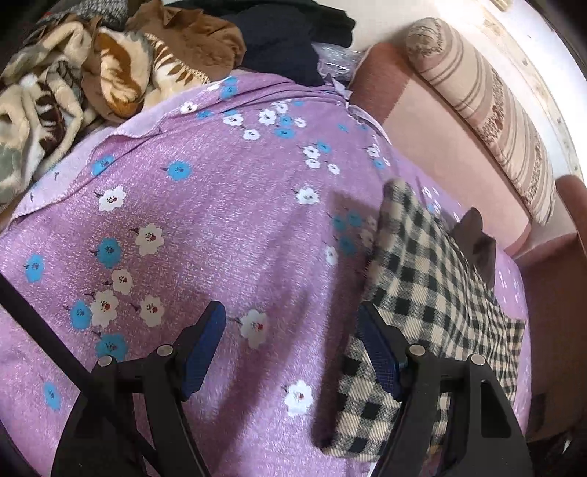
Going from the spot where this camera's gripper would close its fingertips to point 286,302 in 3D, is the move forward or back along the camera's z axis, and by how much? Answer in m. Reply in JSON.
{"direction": "forward", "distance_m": 0.043}

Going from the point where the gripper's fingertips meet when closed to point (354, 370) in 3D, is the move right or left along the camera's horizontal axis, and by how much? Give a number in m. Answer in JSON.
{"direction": "right", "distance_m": 0.044}

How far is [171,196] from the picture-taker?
0.171 m

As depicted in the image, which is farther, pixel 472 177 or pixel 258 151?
pixel 472 177

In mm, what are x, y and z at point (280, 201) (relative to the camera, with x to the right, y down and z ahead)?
(-11, -43, 217)

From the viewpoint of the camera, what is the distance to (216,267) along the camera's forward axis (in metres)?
0.163

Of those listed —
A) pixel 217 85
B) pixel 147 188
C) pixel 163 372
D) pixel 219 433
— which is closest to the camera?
pixel 163 372

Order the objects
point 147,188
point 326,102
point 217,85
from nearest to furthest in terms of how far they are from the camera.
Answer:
point 147,188, point 217,85, point 326,102

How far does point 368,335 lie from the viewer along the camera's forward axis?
9.4 centimetres

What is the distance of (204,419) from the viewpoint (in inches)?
4.26

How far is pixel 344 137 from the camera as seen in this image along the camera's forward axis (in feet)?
1.104

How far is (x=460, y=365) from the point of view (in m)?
0.061

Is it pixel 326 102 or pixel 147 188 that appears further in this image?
pixel 326 102

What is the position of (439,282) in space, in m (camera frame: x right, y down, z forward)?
(0.134, 0.033, 0.172)

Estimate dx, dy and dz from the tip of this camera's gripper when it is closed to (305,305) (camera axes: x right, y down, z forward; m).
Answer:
(0.011, 0.013, 0.048)

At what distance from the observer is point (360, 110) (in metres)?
0.424

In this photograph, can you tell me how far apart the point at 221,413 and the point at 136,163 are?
0.720 feet

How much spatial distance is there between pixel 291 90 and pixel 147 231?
0.306m

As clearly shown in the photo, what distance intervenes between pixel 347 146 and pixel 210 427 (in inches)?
14.87

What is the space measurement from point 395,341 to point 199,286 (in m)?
0.130

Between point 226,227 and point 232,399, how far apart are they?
0.436 ft

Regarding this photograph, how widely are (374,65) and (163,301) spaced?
579mm

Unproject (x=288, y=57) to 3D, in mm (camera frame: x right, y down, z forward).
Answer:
(-4, -329, 295)

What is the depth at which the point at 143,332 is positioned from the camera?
0.119 meters

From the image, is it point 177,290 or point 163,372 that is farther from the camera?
point 177,290

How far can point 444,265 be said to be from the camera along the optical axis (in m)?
0.193

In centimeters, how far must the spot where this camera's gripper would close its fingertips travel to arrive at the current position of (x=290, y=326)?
4.4
